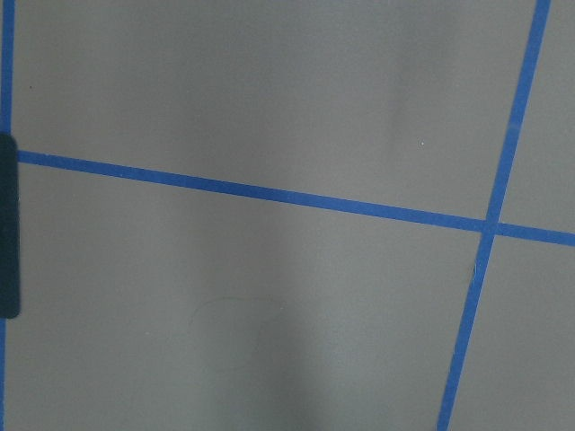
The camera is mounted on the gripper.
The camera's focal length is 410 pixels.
Compute the depth of the spot at 393,28 in camera coordinates. (in cm) Round it. Digits only. 31
Please tell me the depth of the spot at 13,284 as seen from the camera. (in cm) Round it. Digits only. 36
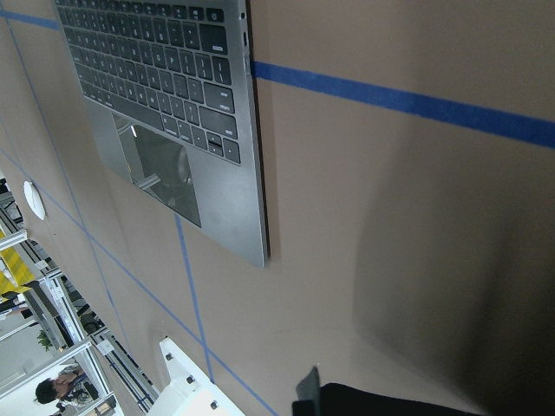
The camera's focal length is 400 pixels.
Compute the depth of the spot at 444,292 in camera coordinates. (in cm) Round it. Digits only. 21
Please tell me the depth of the spot at 33,147 as seen from the camera. (in cm) Round it. Digits only. 79
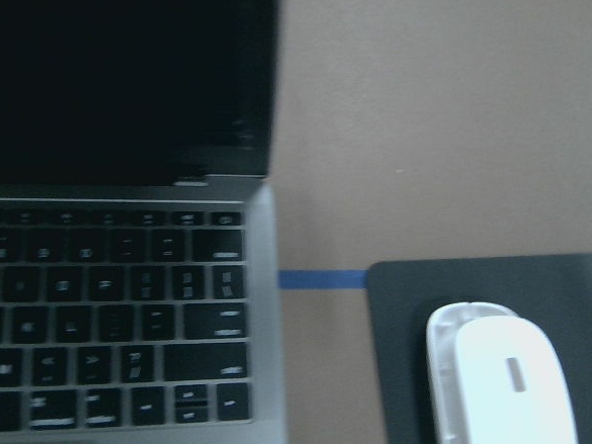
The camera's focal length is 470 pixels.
Compute the depth of the spot at 287,205 in camera coordinates. (in cm) Round it. Digits only. 25
Please tell me the depth of the spot at 67,345 as seen from the camera. (in cm) Round it. Digits only. 22
